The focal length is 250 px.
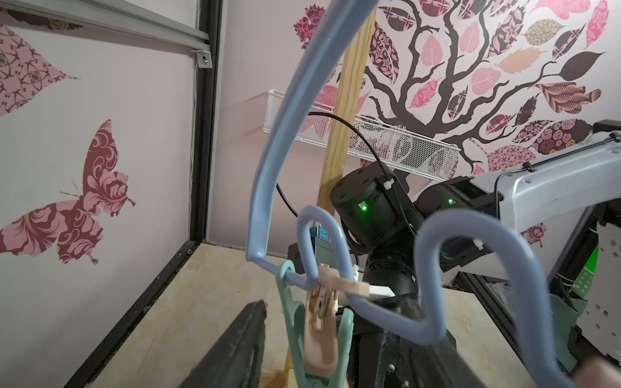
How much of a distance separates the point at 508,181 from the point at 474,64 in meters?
0.409

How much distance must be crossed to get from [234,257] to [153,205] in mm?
211

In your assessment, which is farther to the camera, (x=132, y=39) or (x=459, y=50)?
(x=459, y=50)

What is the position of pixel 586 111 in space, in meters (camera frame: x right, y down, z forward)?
(0.672, -0.186, 0.545)

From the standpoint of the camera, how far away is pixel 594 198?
248 millimetres

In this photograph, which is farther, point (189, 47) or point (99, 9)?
point (189, 47)

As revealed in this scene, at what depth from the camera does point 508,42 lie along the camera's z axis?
0.498 meters

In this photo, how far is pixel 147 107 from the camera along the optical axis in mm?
423

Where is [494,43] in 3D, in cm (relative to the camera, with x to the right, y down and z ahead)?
(40.7, -31.1, 50.1)

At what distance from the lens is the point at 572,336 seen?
419 mm

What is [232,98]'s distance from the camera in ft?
1.941

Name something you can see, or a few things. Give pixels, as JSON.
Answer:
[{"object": "beige peg", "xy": [319, 343]}]

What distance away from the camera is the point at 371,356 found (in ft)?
0.231

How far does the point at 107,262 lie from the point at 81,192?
0.402 ft

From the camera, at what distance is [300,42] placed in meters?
0.534

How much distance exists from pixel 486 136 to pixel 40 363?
85.4 centimetres

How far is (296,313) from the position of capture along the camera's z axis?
4.25 inches

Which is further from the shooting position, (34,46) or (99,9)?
(99,9)
